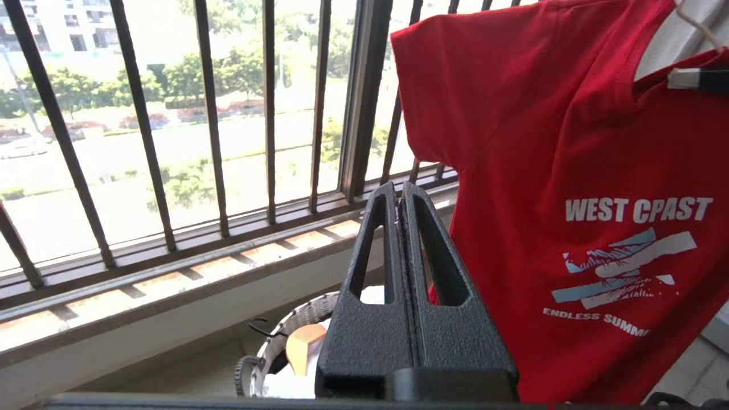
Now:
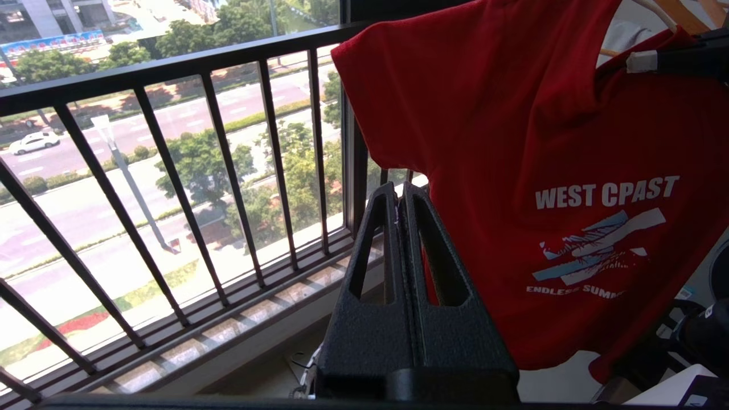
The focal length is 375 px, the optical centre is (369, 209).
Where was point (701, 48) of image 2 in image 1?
out of view
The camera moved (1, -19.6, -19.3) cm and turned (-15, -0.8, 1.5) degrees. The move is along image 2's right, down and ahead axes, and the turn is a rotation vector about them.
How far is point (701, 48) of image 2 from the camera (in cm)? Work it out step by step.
Same point in image 1: out of view, so can't triangulate
Depth by eye ≈ 31.3 cm
